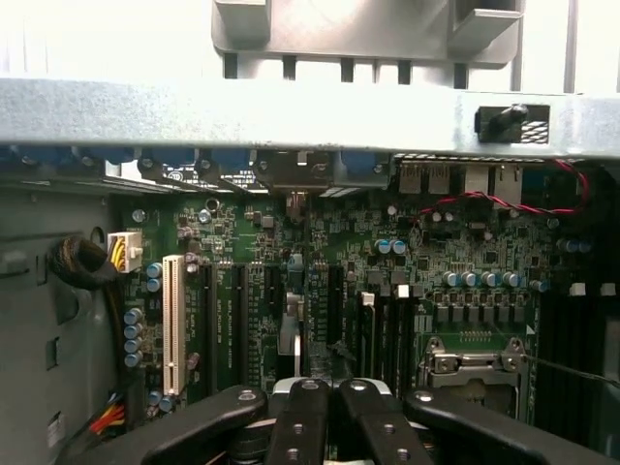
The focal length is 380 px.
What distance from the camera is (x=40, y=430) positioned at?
0.177 metres

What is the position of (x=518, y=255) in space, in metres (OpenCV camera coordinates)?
(0.140, 0.012, 0.252)

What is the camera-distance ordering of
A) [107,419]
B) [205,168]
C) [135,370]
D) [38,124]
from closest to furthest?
[38,124] < [205,168] < [107,419] < [135,370]

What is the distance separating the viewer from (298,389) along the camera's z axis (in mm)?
108

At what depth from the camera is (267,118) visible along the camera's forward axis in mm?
93

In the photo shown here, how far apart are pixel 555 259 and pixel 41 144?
28.4 cm

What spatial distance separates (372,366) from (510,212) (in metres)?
0.131

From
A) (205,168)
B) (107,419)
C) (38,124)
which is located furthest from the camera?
(107,419)

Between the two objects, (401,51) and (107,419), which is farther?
(401,51)

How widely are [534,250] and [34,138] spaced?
0.272m

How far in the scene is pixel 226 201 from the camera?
24.3 cm

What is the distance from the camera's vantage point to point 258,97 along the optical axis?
0.093 metres

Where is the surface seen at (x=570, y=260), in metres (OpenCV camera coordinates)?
(0.175, 0.016, 0.254)

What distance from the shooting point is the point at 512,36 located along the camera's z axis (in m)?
0.260

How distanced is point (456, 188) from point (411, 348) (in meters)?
0.107

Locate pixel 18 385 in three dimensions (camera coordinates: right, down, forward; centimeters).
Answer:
(-12.5, 6.4, 16.3)

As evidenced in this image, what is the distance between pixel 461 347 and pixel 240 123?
22.4 centimetres

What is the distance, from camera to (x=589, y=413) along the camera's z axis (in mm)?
259

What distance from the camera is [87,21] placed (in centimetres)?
25.0

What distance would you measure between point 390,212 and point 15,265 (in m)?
0.194

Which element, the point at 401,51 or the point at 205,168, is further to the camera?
the point at 401,51

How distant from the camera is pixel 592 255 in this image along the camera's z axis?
253 millimetres
